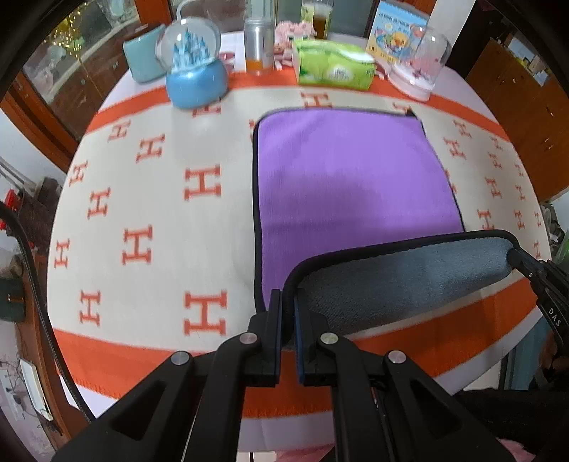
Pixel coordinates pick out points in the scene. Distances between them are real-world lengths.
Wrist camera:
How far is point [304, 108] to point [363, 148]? My estimate is 10.6 cm.
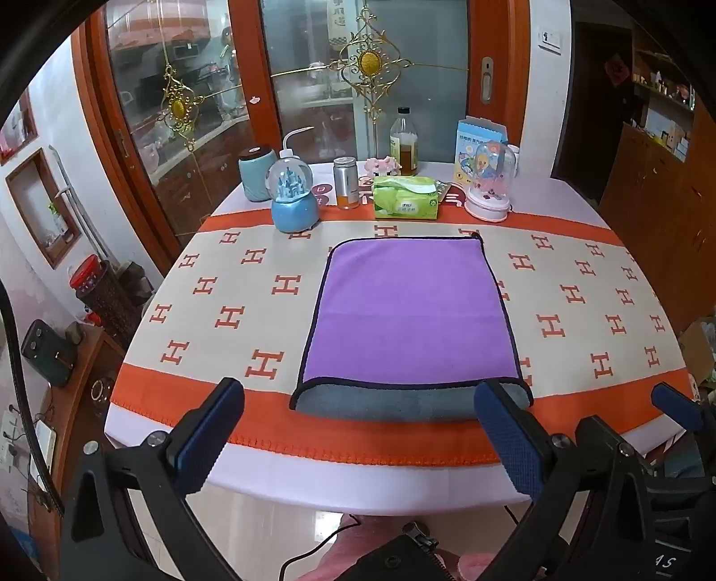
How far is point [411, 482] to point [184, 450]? My estimate is 26.9 cm.
